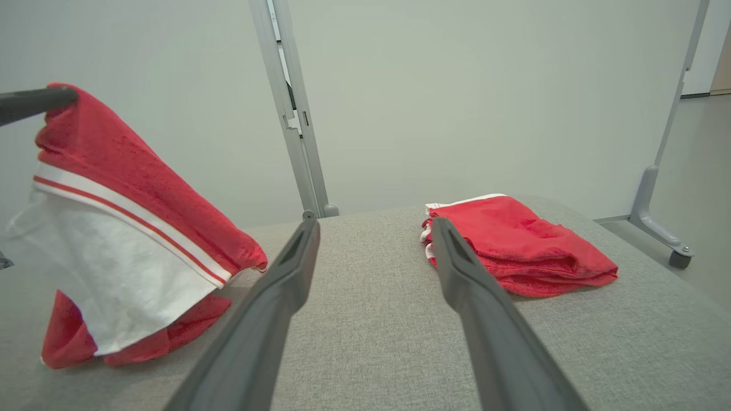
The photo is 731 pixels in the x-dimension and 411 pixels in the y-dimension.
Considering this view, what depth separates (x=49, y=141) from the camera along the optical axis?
0.179 m

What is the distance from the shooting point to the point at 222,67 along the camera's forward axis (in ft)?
2.109

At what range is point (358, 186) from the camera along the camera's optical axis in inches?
31.27

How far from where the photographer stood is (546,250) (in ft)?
0.831

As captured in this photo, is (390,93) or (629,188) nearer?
(390,93)

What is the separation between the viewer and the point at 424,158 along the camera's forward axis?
767 mm

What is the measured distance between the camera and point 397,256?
1.125 feet

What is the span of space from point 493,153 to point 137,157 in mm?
772

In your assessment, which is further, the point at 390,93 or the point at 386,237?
the point at 390,93

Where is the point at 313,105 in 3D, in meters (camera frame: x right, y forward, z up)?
(-0.127, 0.697, 0.244)

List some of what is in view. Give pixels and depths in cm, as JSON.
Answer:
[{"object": "grey metal post", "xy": [278, 84], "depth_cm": 66.7}]

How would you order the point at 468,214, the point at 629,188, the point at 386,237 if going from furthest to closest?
the point at 629,188 > the point at 386,237 > the point at 468,214

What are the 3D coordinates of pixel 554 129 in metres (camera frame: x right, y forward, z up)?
(0.509, 0.744, 0.201)

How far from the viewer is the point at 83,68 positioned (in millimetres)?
622

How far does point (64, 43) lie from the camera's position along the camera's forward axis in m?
0.597

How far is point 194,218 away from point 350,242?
196mm

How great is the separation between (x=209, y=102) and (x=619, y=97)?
1044mm

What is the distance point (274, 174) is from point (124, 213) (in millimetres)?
562
